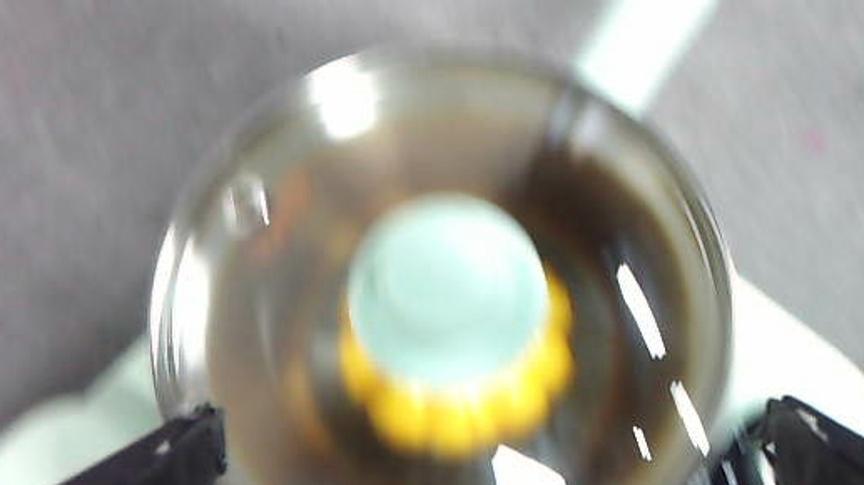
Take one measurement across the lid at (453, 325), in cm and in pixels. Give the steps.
Real span: about 15.6 cm
Edges: (151, 325), (727, 325)
Apparent span = 727 - 151 = 576 px
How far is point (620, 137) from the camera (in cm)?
22.4
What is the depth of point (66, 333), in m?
0.343
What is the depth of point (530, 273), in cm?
18.6
